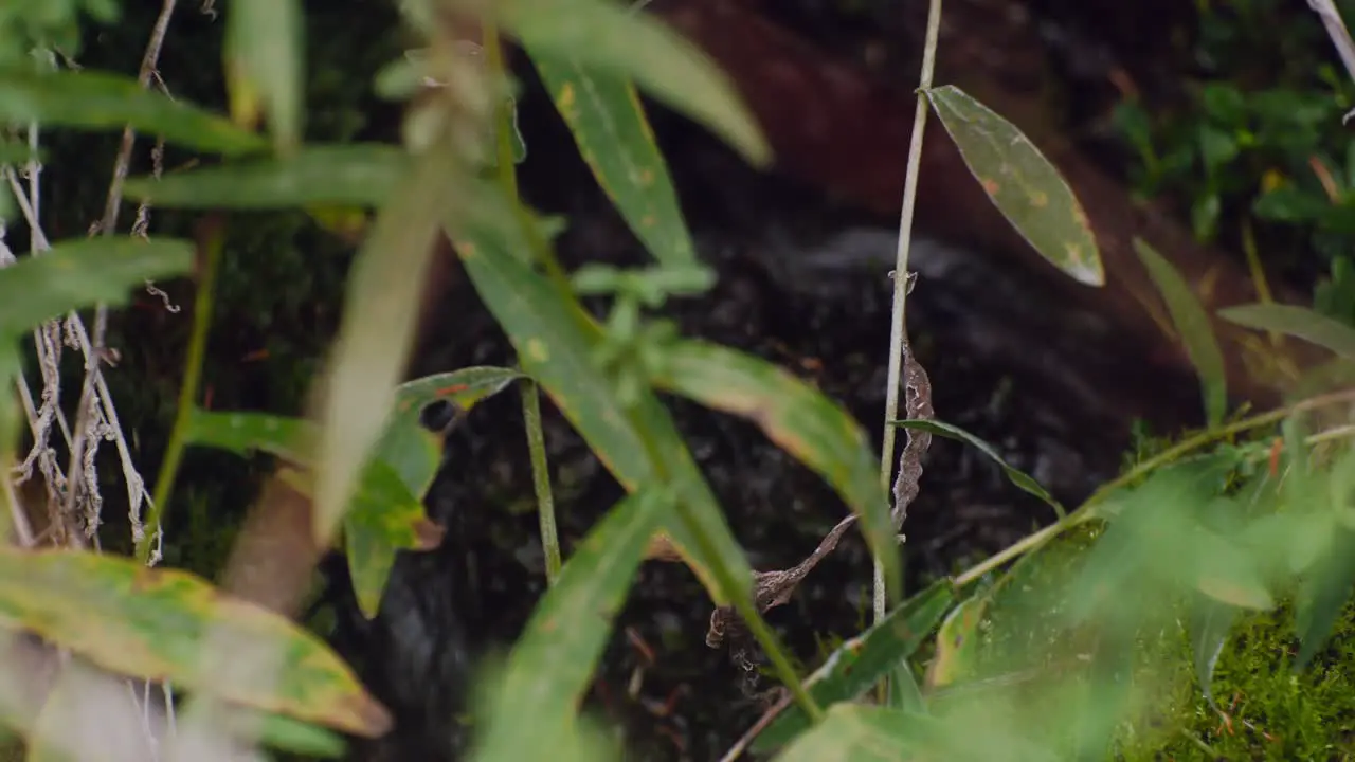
The width across the plant stem at pixel <186, 391> works out to 4 mm.
Depth comparison of the plant stem at pixel <186, 391> and the blurred green leaf at pixel <378, 327>: the farther is the plant stem.
At full length, the blurred green leaf at pixel <378, 327> measures close to 68 mm.
